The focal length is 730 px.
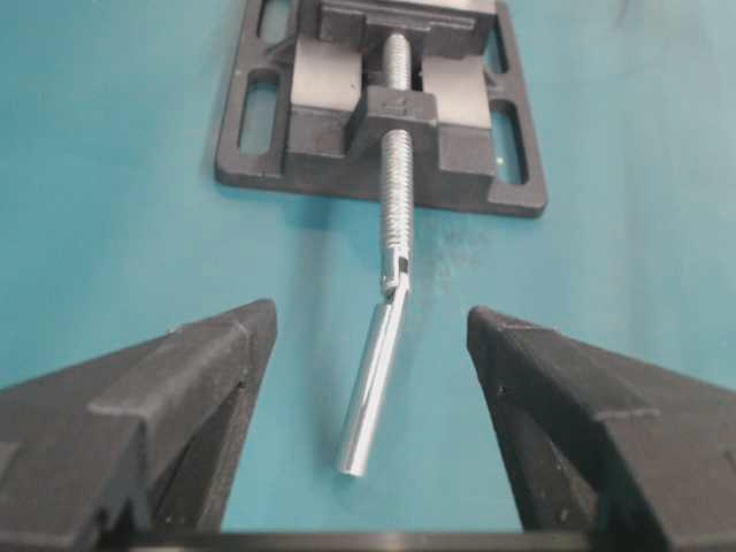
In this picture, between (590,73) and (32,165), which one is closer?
(32,165)

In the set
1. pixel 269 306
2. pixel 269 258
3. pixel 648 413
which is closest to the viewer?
pixel 648 413

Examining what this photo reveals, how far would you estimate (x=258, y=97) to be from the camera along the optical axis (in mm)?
397

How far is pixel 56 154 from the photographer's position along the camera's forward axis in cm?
35.2

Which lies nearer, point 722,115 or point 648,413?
point 648,413

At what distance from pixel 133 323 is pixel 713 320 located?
0.270m

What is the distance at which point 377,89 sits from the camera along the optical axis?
33.2 cm

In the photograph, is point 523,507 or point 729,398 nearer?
point 729,398

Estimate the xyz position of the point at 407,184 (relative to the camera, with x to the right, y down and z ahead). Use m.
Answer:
(0.022, -0.037, 0.310)

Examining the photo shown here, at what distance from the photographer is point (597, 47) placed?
0.478 metres

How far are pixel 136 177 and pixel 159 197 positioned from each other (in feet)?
0.055

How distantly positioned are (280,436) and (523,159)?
205 mm

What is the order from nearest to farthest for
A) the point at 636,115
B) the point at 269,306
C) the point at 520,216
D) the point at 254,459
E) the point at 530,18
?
the point at 269,306 < the point at 254,459 < the point at 520,216 < the point at 636,115 < the point at 530,18

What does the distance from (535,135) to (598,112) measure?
0.196ft

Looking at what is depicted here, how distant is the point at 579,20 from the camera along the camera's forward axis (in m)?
0.494

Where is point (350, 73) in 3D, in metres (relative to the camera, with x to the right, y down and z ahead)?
(-0.002, -0.102, 0.376)

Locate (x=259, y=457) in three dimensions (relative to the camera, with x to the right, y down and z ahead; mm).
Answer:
(-36, 71, 278)

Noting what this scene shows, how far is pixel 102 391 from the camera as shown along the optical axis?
95 mm

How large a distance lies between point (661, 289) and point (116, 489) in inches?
12.87

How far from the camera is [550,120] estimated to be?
42.5cm

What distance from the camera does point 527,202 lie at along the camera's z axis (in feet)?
1.214

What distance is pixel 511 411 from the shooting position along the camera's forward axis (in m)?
0.141

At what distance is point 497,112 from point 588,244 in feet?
0.330
